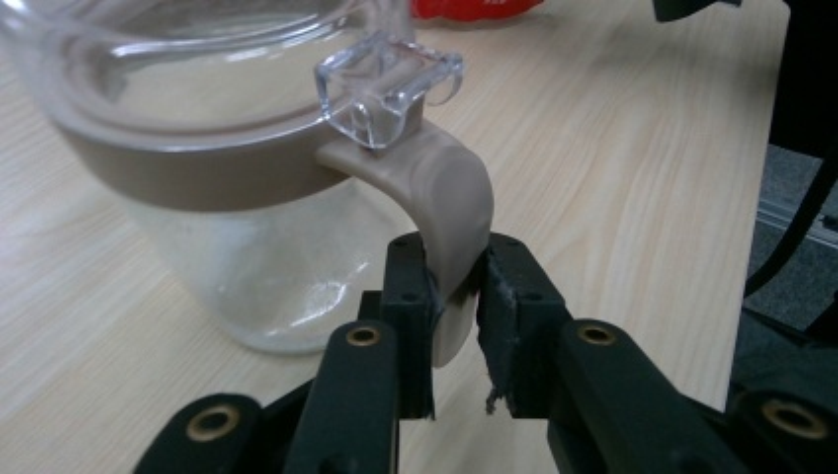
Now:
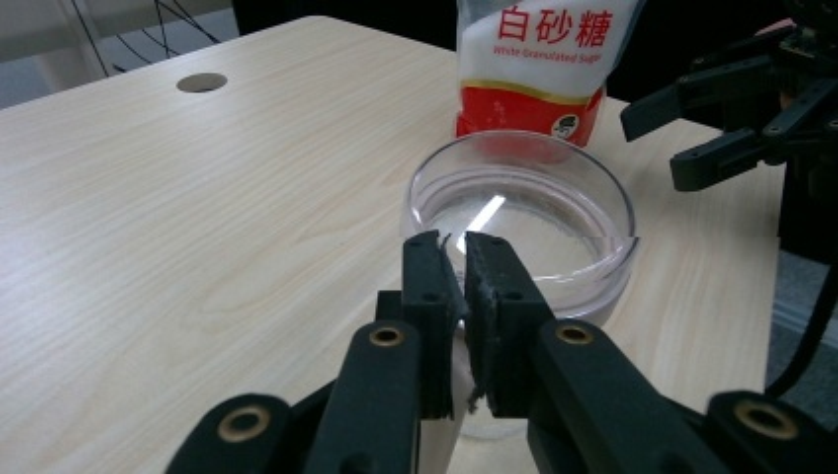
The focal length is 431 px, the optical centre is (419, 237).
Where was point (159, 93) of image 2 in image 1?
out of view
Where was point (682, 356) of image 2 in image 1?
[647, 250]
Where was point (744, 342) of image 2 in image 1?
[727, 227]
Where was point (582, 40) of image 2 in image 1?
out of view
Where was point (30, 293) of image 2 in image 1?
out of view
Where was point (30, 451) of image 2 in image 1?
out of view
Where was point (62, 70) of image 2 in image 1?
out of view
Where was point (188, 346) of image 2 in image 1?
out of view
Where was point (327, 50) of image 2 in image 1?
out of view
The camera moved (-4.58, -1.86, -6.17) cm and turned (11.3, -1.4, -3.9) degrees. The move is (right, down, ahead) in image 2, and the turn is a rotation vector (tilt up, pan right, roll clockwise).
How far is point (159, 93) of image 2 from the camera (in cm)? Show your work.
Same point in image 1: out of view, so can't triangulate
Depth ≈ 41.5 cm
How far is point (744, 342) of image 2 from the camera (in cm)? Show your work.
Same point in image 1: (727, 227)
Lens distortion: small
With the camera's turn undone = (727, 227) rotated by (-11.3, 1.4, 3.9) degrees = (747, 336)
Parallax in y = 336 - 342 = -6 px, too small to triangulate
Depth ≈ 23.5 cm
